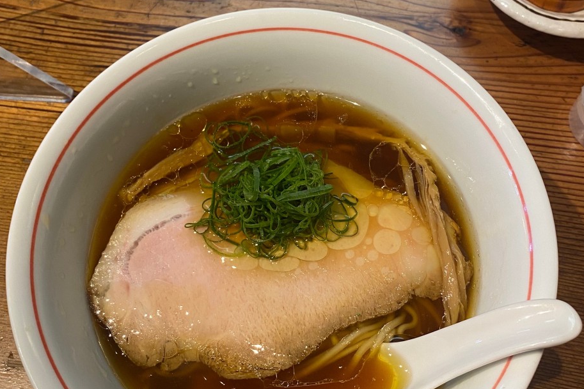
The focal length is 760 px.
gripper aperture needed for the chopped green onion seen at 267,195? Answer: Approx. 4.5 cm
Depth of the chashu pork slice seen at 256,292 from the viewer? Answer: Approx. 28.7 cm
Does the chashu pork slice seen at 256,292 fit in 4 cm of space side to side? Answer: Nope
